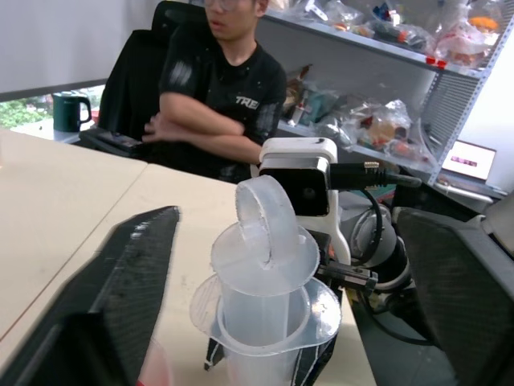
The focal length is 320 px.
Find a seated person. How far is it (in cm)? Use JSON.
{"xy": [217, 97], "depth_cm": 95.2}
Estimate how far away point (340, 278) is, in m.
0.19
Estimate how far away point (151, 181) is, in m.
0.60
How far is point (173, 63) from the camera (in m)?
0.92
